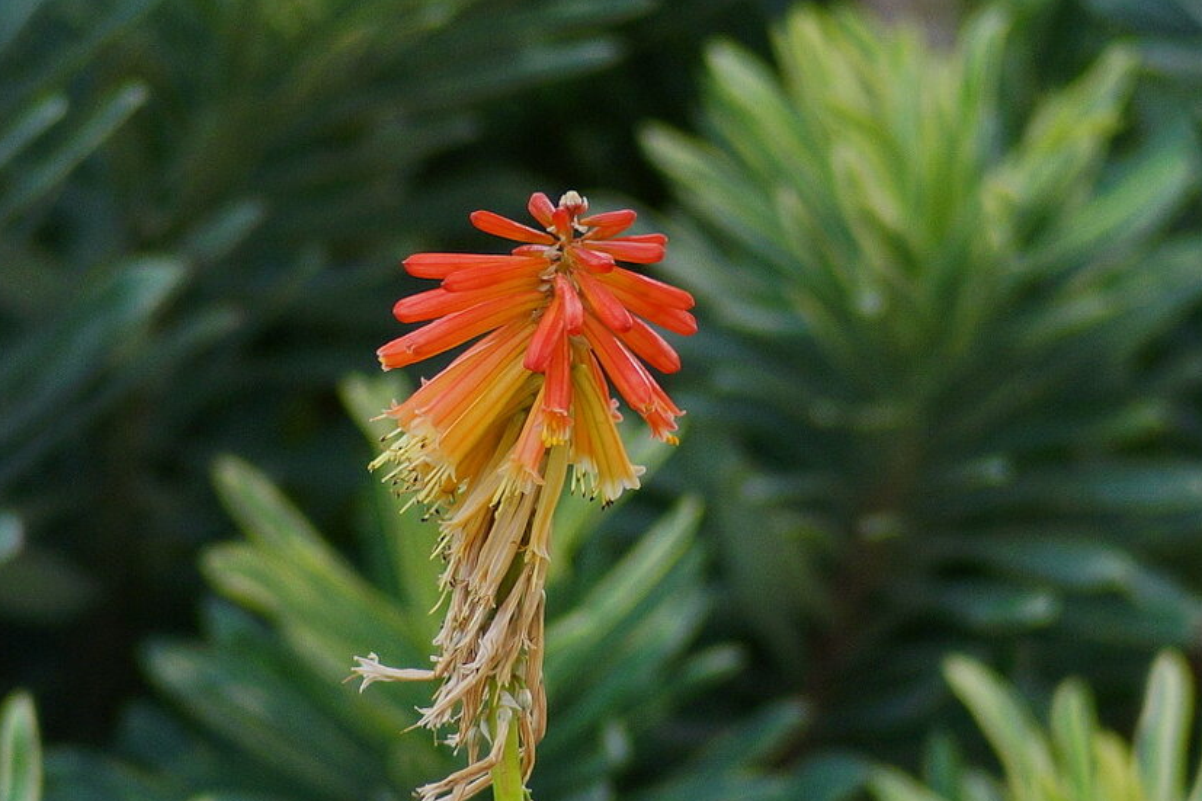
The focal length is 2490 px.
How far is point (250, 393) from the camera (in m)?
0.905
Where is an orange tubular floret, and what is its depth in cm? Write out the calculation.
Pixel: (445, 333)
Edges: (381, 361), (521, 304)
Apparent size = sqrt((521 - 381)^2 + (361 - 304)^2) = 151 px
Physical size ≈ 2.7 cm
Depth = focal length * physical size / apparent size = 2490 * 2.7 / 151 = 44.5 cm
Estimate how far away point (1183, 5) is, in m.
0.925
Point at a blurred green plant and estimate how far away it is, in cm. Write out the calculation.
Pixel: (365, 761)
Edges: (148, 672), (849, 794)
Apparent size = sqrt((849 - 148)^2 + (794 - 672)^2) = 712 px
Physical size ≈ 20.7 cm
Depth = focal length * physical size / apparent size = 2490 * 20.7 / 712 = 72.4 cm
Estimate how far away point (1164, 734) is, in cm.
69.7
